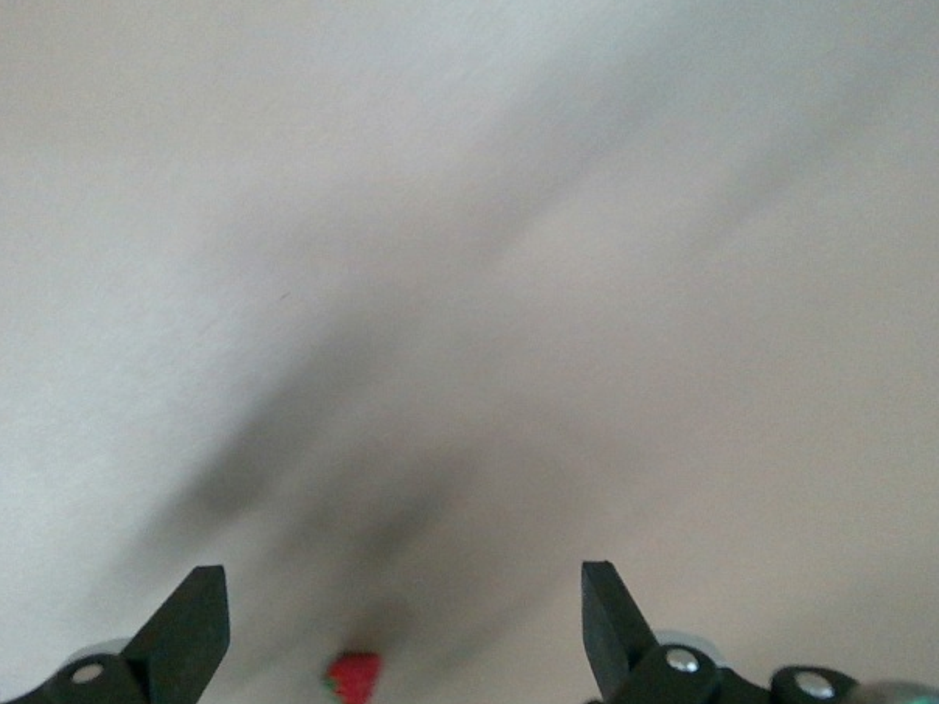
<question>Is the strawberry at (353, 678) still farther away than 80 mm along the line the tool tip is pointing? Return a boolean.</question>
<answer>True</answer>
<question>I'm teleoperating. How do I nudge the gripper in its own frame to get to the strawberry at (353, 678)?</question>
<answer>Left: 4.4 cm, down: 16.5 cm and forward: 18.8 cm</answer>
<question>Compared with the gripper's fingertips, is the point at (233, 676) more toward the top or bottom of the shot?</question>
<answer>Bottom</answer>
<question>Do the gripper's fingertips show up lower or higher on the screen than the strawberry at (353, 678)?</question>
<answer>Higher</answer>
